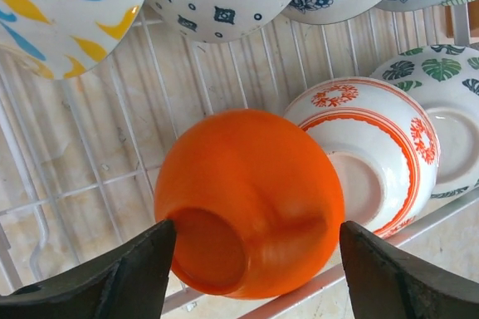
The z-distance from the camera to the dish rack at column 121, row 113 is 0.23 metres.
From the lens, the glossy orange round bowl at column 248, row 189 is about 0.14 metres away.
Horizontally, the dish rack at column 121, row 113 is offset from the gripper to the left.
